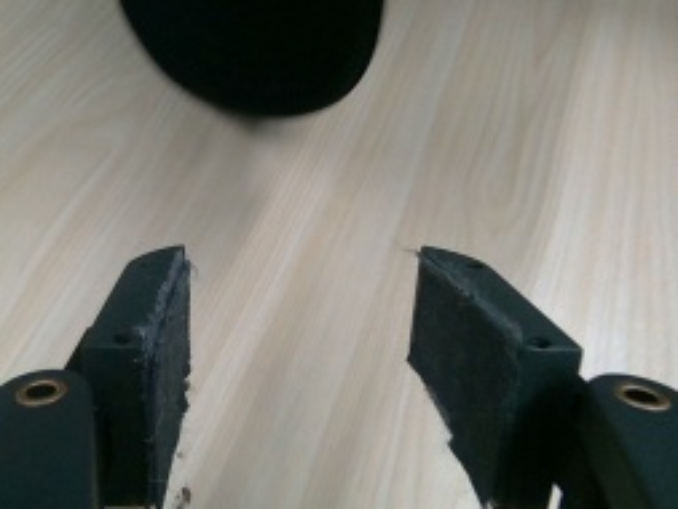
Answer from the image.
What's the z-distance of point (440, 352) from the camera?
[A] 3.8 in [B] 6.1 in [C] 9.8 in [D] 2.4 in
[A]
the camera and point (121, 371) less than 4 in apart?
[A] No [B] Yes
[B]
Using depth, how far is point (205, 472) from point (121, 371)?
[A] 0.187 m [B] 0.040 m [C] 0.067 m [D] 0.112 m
[D]
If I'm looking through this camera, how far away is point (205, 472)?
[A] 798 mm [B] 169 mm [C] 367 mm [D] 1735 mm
[B]
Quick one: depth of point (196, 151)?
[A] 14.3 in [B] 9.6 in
[B]
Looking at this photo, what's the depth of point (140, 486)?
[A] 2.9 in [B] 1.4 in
[A]
